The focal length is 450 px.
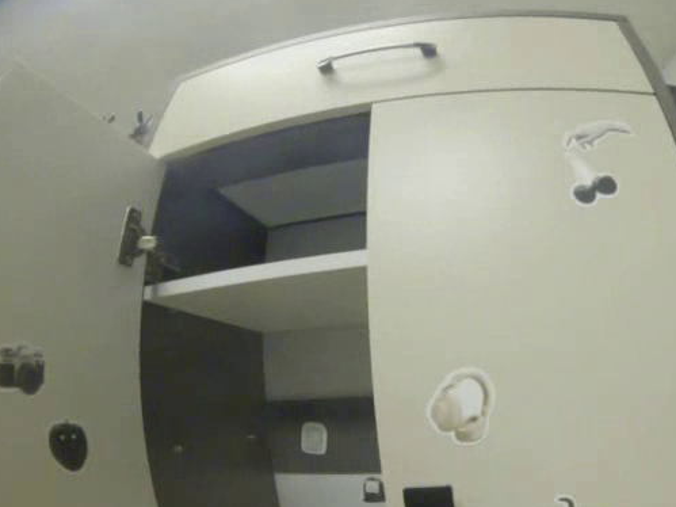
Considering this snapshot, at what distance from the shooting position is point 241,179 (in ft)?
1.624

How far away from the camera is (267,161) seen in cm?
45.9

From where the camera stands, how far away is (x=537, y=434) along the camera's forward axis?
0.728 feet

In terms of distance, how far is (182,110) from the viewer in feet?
1.491

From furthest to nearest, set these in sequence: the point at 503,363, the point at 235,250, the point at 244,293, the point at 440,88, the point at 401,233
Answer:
1. the point at 235,250
2. the point at 244,293
3. the point at 440,88
4. the point at 401,233
5. the point at 503,363

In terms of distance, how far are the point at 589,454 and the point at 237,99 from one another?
18.68 inches

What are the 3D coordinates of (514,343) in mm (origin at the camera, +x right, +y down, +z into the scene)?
(110, 63, 249)

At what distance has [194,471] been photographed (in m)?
0.401

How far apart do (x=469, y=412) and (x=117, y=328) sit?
303mm

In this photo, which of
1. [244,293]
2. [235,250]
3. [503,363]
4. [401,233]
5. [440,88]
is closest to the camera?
[503,363]

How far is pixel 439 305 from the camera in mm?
274

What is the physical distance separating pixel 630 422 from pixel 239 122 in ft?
1.439

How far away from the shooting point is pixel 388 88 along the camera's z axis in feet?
1.210

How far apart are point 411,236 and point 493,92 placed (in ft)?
0.543

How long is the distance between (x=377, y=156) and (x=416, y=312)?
0.479 feet

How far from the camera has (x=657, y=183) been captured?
25.7 centimetres

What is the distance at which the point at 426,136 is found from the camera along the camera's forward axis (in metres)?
0.332

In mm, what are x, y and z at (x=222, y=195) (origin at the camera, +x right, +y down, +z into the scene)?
(-155, -90, 560)

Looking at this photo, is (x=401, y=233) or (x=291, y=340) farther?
(x=291, y=340)

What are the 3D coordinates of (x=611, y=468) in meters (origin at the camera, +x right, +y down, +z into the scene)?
(0.164, 0.149, 0.196)

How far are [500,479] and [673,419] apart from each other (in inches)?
4.94

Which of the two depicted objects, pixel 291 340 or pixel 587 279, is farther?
pixel 291 340

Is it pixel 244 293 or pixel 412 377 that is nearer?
pixel 412 377
